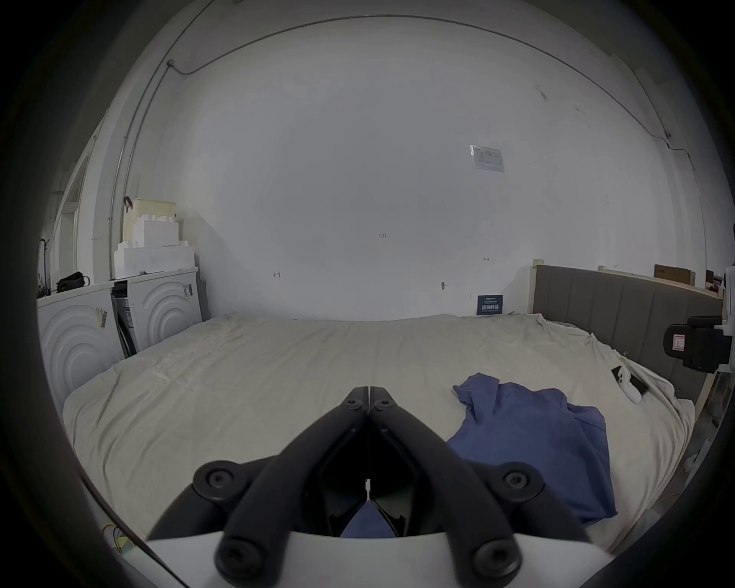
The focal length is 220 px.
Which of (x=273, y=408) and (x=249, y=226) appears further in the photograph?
(x=249, y=226)

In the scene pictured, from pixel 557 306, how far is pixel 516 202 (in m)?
0.677

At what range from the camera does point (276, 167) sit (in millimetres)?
1134

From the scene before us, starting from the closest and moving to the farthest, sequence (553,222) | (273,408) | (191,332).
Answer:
(273,408), (191,332), (553,222)

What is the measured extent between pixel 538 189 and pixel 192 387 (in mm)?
1972

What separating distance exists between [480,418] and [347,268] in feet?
3.278

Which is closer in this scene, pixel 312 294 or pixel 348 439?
pixel 348 439

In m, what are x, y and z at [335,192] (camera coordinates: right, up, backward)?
(-0.186, 0.584, -1.143)

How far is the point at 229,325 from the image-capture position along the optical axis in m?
1.014

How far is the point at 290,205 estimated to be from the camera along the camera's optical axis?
46.15 inches

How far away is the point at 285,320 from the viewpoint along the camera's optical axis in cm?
115.9

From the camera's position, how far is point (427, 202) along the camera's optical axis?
3.666 ft

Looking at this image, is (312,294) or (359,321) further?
(312,294)

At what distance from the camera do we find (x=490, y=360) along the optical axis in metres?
0.627

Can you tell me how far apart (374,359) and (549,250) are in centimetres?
133.3

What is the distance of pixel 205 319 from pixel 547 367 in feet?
6.373

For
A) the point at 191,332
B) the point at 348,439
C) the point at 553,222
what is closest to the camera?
the point at 348,439

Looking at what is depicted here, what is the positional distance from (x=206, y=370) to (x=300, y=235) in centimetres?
88.7

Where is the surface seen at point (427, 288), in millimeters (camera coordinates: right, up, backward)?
(335, 37, -1198)

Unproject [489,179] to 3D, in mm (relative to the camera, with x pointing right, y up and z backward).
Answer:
(729, 692, -1056)

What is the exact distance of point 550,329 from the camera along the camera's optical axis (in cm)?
75.4

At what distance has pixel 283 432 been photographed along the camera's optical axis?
1.189 feet

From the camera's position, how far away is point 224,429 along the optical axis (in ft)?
1.106
